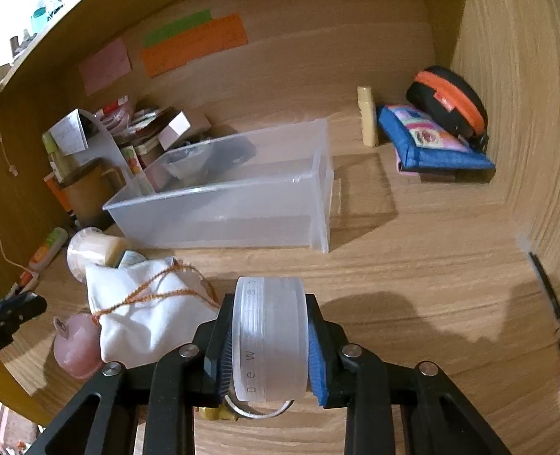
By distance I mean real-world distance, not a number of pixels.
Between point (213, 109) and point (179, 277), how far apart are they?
0.376 m

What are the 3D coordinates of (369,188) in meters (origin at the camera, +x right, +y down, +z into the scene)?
(0.110, -0.048, 0.299)

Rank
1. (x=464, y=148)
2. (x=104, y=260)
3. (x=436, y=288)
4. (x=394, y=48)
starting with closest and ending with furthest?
(x=436, y=288), (x=104, y=260), (x=464, y=148), (x=394, y=48)

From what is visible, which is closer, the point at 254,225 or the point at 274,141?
the point at 254,225

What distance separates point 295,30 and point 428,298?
1.366 feet

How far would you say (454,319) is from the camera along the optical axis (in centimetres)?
14.3

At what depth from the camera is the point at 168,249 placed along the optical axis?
0.933 ft

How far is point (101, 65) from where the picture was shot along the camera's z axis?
36.3 centimetres

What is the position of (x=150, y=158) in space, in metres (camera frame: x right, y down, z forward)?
(-0.226, -0.124, 0.399)

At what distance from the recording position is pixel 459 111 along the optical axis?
0.735ft

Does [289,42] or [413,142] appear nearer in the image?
[413,142]

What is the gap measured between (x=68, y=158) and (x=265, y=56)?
414mm

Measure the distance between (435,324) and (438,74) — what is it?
0.988 ft

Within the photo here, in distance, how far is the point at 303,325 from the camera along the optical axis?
0.091 m

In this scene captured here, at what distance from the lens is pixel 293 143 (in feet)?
1.085

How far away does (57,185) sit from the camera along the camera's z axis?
39.3 centimetres

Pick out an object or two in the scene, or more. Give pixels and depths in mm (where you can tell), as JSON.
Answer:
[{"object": "blue pouch", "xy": [429, 141], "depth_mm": 248}, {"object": "orange-and-black case", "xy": [450, 100], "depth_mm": 228}, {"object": "cream stick", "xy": [367, 116], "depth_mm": 363}, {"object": "clear plastic bin", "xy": [229, 208]}, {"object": "white cloth pouch", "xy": [143, 312], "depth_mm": 133}, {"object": "frosted round jar", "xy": [268, 337], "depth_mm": 86}]

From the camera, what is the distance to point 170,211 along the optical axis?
9.44 inches
